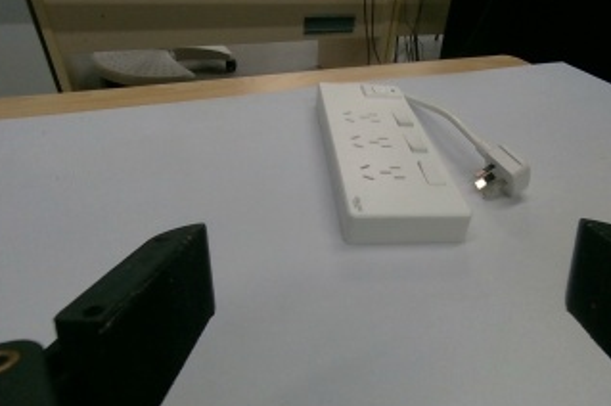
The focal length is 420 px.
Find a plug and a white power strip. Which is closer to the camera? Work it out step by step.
Plug: at (502, 179), depth ≈ 33.2 cm
White power strip: at (399, 198), depth ≈ 28.1 cm
Comparison: 28.1 < 33.2
Answer: white power strip
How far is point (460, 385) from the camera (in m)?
0.203
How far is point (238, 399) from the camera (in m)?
0.185
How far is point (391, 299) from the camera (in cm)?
24.2
